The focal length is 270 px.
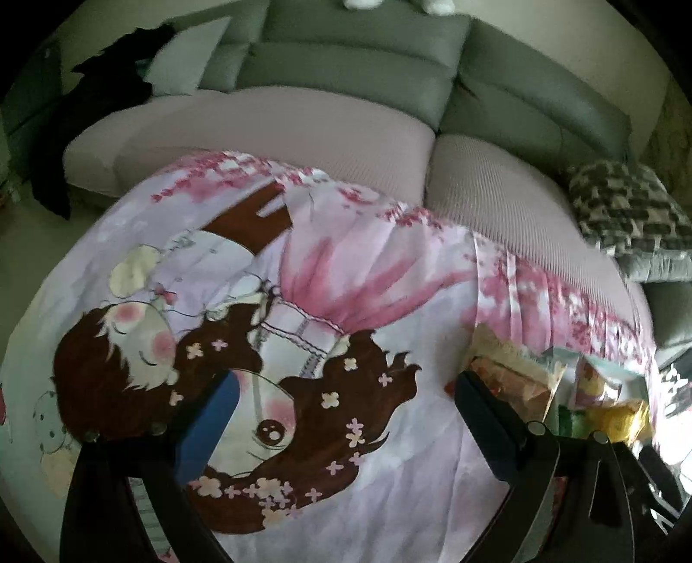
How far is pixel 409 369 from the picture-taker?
0.201 meters

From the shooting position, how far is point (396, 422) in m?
0.176

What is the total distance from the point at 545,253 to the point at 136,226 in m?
0.584

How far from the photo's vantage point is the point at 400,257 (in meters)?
0.265

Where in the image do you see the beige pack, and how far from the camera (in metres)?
(515,368), 0.172 metres

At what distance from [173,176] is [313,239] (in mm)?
243

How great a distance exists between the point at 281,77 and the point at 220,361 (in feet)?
3.167

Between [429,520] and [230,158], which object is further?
[230,158]

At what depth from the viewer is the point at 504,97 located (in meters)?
0.559

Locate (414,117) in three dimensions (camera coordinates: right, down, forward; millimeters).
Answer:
(224, -576, 685)

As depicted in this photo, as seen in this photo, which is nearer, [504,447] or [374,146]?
[504,447]

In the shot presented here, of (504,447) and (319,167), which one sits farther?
(319,167)

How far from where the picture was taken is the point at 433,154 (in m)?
0.578

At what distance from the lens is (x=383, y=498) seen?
0.143 metres

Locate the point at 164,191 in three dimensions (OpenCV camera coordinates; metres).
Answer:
(-0.237, -0.141, 0.271)

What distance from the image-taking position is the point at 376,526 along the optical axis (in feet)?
0.428

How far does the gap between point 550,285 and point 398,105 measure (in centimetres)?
71.5

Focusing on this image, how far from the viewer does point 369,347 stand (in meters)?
0.206
